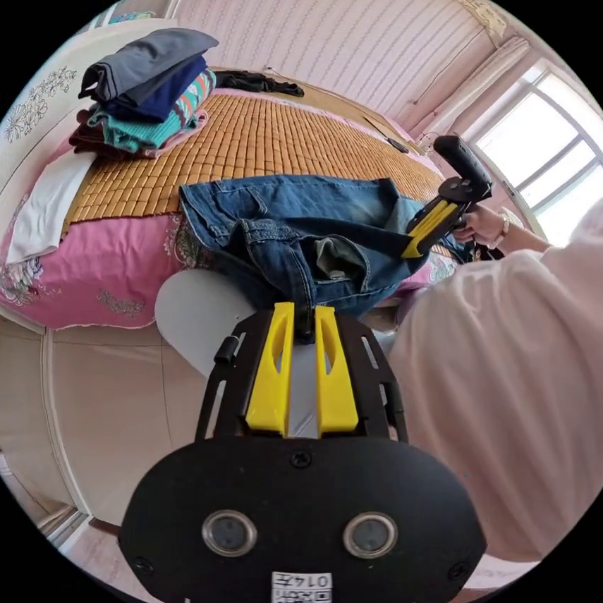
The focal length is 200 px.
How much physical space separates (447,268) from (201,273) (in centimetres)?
81.5

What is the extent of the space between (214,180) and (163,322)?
0.332 metres

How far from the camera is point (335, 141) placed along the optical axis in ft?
2.318

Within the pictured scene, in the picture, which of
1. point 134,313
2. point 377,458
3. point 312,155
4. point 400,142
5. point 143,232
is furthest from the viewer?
point 400,142

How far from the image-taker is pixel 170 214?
1.068 ft

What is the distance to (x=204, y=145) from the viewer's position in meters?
0.424

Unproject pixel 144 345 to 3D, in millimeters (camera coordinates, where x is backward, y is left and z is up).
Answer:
(-682, 668, -182)

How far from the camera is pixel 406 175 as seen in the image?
33.96 inches

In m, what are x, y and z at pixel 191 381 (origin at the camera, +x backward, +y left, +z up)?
(-0.714, 0.459, -0.331)

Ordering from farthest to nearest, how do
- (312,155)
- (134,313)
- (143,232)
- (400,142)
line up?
(400,142)
(312,155)
(134,313)
(143,232)

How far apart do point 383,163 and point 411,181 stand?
0.199 meters

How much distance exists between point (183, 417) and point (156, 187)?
2.644ft

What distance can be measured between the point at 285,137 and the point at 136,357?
104.1cm

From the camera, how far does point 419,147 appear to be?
131.1 cm

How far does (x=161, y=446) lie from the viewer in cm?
56.3

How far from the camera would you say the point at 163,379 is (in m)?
0.672

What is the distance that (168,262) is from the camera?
31.8cm

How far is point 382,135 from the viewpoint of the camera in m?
1.084

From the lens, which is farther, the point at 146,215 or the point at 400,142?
the point at 400,142

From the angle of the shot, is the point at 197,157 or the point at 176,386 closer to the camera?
the point at 197,157

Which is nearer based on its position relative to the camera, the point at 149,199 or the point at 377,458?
the point at 377,458

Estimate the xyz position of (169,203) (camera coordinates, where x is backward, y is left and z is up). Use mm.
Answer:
(-328, 273, 201)

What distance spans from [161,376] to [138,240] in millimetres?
628
